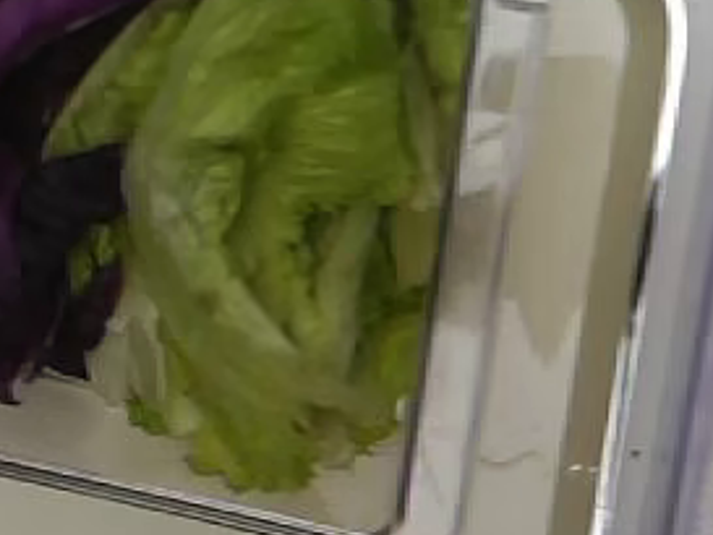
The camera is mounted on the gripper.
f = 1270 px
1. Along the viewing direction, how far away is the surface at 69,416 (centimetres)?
about 32.1 cm
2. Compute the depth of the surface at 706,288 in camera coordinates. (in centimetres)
about 29.3 cm
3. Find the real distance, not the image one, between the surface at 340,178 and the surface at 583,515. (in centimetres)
about 10.1 cm
